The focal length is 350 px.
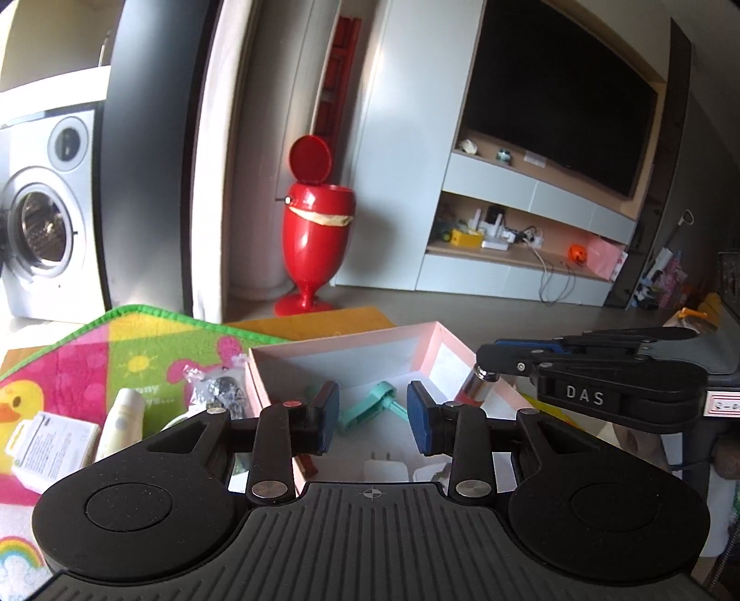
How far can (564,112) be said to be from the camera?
158.4 centimetres

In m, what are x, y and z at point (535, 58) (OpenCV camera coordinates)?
(0.903, -1.358, 1.380)

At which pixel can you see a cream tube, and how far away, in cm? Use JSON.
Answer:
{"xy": [121, 423], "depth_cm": 20.5}

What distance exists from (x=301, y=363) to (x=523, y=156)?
2004 millimetres

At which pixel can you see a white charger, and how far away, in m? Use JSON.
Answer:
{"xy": [385, 470], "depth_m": 0.252}

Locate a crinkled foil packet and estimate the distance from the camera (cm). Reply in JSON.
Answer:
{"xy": [218, 392], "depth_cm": 26.7}

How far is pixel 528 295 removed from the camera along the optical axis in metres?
2.10

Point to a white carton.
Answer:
[48,446]

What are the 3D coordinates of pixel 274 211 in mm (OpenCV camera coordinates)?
(-379, -362, 1279)

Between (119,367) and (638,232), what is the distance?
3211 mm

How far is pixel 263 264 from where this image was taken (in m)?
1.38

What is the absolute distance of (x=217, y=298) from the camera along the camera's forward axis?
3.810 feet

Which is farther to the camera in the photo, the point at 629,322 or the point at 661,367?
the point at 629,322

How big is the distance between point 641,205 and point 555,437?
2.96 m

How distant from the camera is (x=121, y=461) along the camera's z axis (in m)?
0.06

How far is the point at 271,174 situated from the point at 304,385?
1.11 metres

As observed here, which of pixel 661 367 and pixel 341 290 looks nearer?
pixel 661 367

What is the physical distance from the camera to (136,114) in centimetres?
76.3

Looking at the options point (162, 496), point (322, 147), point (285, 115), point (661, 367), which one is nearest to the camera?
point (162, 496)

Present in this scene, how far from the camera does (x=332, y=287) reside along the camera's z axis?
1728 mm

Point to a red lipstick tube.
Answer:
[473, 388]

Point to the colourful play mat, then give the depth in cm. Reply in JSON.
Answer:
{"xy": [139, 341], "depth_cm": 32.1}

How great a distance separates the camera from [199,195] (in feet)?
3.16
